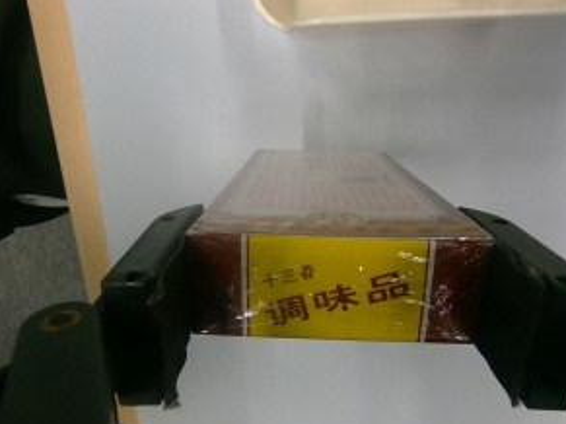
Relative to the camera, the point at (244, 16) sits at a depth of 240 mm.
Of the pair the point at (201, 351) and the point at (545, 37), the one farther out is the point at (201, 351).
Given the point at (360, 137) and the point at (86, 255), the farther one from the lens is the point at (86, 255).
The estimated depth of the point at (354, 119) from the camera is 251 mm.
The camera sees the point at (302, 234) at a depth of 79 mm.
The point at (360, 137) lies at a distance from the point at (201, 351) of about 187 mm.
